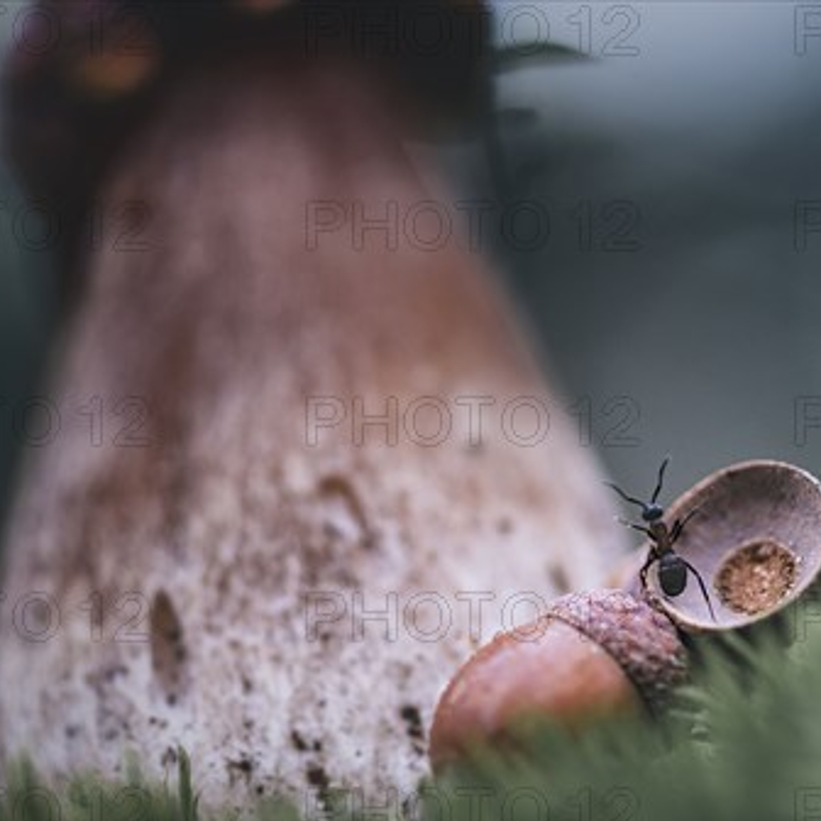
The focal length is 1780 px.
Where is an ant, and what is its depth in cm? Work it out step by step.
Position in the image: (663, 543)
Edges: (609, 482), (714, 619)
Apparent size = √((714 − 609)² + (619 − 482)²) = 173 px
True size ≈ 1.5 cm
Distance from the camera = focal length × true size / apparent size = 1780 × 1.5 / 173 = 15.4 cm
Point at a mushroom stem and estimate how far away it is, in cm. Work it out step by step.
Position in the image: (277, 460)
Edges: (204, 797), (365, 72)
Apparent size = √((365 − 204)² + (797 − 72)²) = 743 px
True size ≈ 9.4 cm
Distance from the camera = focal length × true size / apparent size = 1780 × 9.4 / 743 = 22.5 cm
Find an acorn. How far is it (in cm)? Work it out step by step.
Position in the image: (560, 673)
Edges: (433, 722), (675, 629)
Apparent size = √((675 − 433)² + (722 − 629)²) = 259 px
True size ≈ 2.1 cm
Distance from the camera = focal length × true size / apparent size = 1780 × 2.1 / 259 = 14.4 cm
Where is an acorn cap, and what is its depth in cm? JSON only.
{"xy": [753, 546], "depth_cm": 15.2}
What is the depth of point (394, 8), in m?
0.253
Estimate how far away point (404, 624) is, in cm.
19.9
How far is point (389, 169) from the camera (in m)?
0.261
